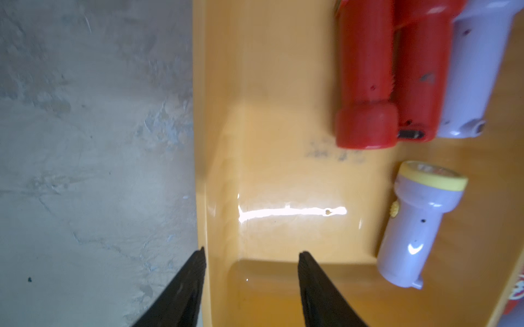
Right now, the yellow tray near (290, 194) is 10.8 centimeters from the gripper tips.
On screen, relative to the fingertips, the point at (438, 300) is lower.
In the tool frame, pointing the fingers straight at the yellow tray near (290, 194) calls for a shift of 3.8 centimeters to the right and 3.2 centimeters down.
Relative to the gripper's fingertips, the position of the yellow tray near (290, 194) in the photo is higher.
